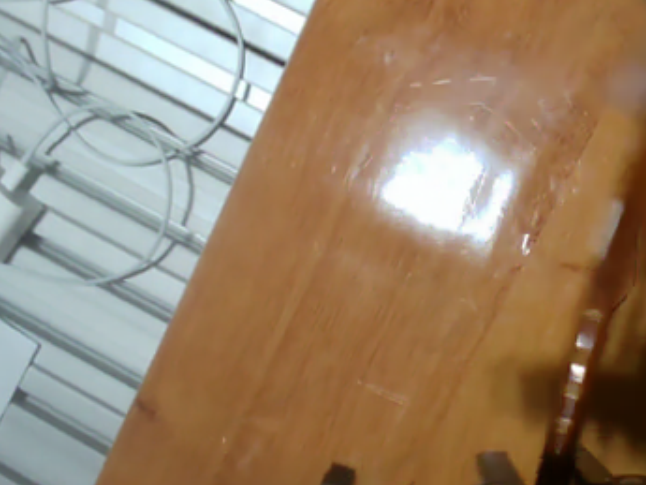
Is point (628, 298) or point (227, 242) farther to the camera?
point (227, 242)

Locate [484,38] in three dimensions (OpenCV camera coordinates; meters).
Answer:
(0.085, -0.108, 0.447)

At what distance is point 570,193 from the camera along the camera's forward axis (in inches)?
17.30

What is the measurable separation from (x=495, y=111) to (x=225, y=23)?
0.523 ft

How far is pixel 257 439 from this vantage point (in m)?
0.49

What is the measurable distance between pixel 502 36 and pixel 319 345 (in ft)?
0.64

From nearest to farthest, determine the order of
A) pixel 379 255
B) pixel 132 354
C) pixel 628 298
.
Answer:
pixel 628 298
pixel 379 255
pixel 132 354

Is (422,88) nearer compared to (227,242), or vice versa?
(422,88)

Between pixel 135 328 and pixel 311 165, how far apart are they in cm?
14.4

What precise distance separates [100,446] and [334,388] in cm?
15.1

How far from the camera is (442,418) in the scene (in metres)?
0.46

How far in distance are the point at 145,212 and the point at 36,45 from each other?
115mm

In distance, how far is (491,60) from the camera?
17.59 inches

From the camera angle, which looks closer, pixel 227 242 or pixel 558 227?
pixel 558 227

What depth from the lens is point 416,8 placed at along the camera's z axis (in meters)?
0.46

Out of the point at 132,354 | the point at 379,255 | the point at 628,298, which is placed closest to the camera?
the point at 628,298

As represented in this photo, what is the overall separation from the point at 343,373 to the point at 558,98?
0.19m

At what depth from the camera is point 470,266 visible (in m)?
0.45

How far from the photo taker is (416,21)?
456 millimetres

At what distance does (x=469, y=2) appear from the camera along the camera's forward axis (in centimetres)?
44.8

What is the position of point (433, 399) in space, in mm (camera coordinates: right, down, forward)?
(61, 87, 462)

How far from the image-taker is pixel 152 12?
495mm

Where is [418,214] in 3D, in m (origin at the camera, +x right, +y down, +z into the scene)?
(0.052, -0.015, 0.459)
